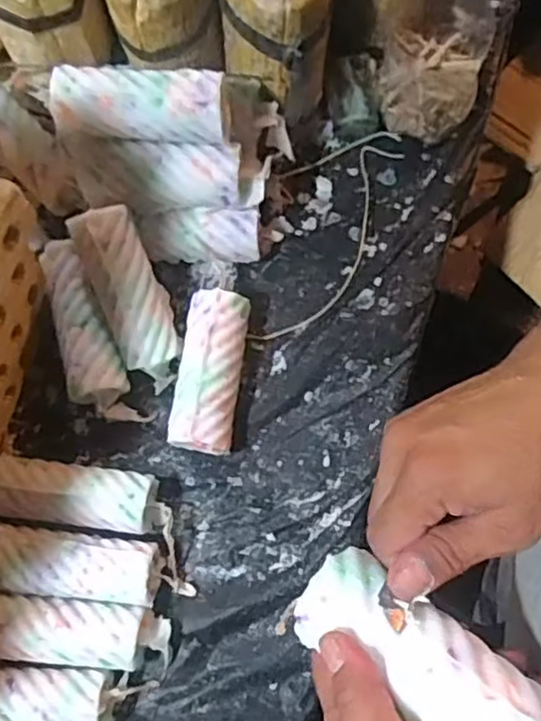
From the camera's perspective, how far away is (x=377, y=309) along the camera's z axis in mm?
652

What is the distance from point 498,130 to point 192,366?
526 mm

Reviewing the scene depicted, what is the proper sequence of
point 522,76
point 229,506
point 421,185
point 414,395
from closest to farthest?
point 229,506
point 421,185
point 522,76
point 414,395

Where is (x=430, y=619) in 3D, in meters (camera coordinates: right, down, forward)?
(0.072, 0.117, 0.292)

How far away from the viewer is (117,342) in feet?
2.036

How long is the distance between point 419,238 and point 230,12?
0.817 ft

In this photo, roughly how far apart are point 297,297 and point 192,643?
0.331m

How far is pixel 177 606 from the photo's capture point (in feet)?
1.917

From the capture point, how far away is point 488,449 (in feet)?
0.944

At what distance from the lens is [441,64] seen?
657 mm

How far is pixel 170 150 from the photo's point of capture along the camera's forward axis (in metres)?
0.608

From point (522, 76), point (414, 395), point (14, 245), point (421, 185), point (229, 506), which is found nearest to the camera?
point (14, 245)

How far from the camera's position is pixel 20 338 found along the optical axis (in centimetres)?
61.2

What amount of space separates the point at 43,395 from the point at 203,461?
166 mm

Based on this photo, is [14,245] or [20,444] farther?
[20,444]

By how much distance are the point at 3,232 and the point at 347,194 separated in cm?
32.6

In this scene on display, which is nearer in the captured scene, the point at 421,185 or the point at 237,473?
the point at 237,473

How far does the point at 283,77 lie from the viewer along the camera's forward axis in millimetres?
624

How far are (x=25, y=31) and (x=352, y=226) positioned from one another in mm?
325

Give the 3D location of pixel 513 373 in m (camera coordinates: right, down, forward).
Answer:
(0.116, 0.008, 0.321)

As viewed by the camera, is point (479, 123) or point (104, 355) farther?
point (479, 123)

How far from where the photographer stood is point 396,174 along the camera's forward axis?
69.3 cm

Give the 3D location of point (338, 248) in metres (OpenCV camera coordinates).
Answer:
(0.067, -0.103, 0.676)
